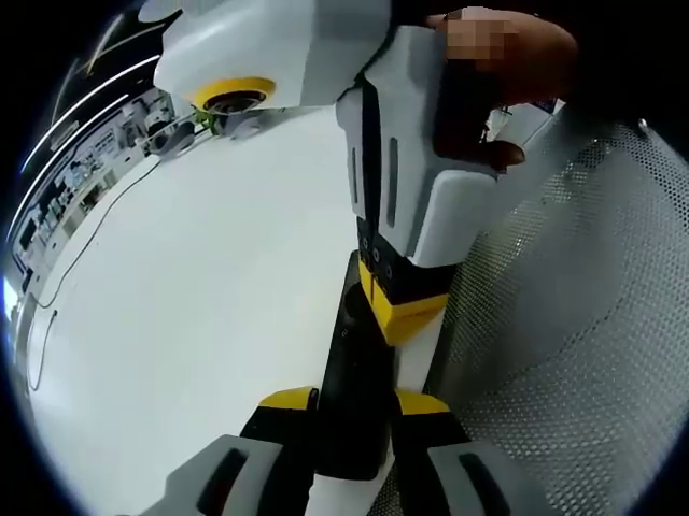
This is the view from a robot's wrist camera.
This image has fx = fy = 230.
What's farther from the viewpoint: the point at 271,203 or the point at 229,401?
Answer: the point at 271,203
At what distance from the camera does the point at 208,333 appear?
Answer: ~14.0 cm
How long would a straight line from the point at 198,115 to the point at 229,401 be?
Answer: ~72.4 cm
